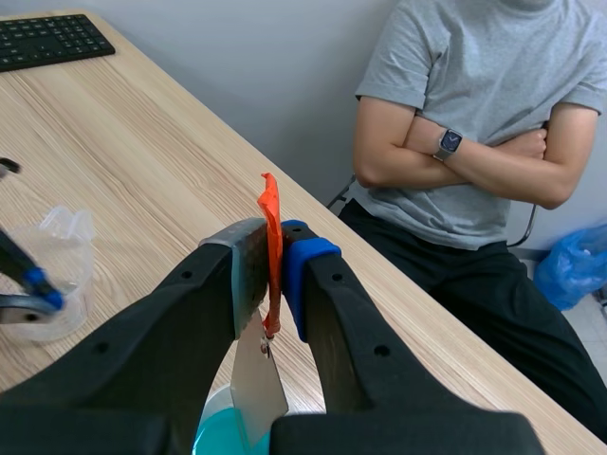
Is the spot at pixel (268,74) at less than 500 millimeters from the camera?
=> No
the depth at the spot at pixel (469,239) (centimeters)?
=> 83
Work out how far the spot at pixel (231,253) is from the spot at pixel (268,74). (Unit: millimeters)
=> 884
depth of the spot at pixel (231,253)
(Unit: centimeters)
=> 10
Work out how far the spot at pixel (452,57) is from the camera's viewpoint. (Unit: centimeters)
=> 68
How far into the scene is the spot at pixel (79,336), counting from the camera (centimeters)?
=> 38
